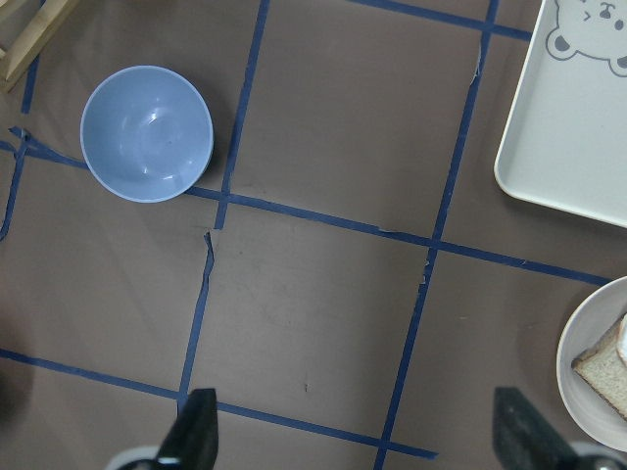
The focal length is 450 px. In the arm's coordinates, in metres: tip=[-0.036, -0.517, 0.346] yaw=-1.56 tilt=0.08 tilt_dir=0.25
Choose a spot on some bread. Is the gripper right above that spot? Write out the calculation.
Bread: at (600, 364)
Where the gripper would land: (336, 277)
Gap right in the picture ≈ 0.282 m
Gap up in the picture ≈ -0.099 m
Picture right, in the arm's axes = (cos(yaw), sin(yaw)) = (cos(-1.56), sin(-1.56)) = (0.011, -1.000)
Picture up, in the arm's axes = (-sin(yaw), cos(yaw)) = (1.000, 0.011)
Move = gap right × picture right + gap up × picture up = 0.282 × (0.011, -1.000) + (-0.099) × (1.000, 0.011) = (-0.096, -0.283) m
Target = tip + move = (-0.036, -0.517) + (-0.096, -0.283) = (-0.132, -0.800) m
Distance to move = √((-0.096)² + (-0.283)²) = 0.299 m
Lined up (within 0.02 m)? 0.299 ≥ 0.02, so no
